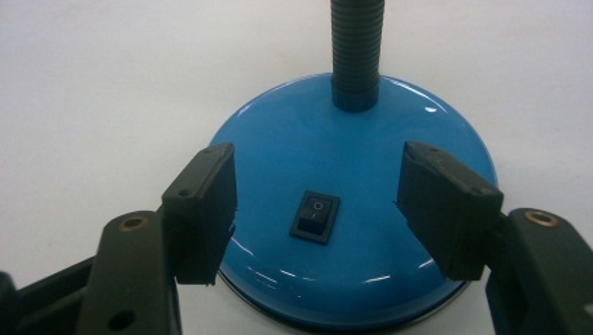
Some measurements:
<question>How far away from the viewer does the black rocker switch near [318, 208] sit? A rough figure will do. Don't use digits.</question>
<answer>twelve centimetres</answer>
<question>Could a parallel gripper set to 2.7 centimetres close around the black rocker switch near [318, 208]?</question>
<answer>yes</answer>
